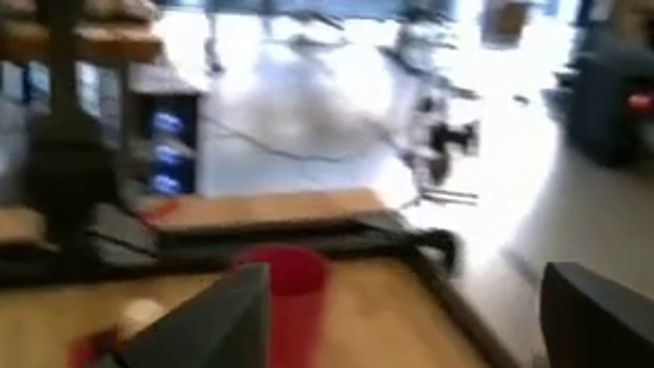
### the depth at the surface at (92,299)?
2.3 feet

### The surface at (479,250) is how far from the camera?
8.6 feet

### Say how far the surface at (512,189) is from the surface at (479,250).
2.1 feet

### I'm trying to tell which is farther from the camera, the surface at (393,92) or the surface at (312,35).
the surface at (312,35)

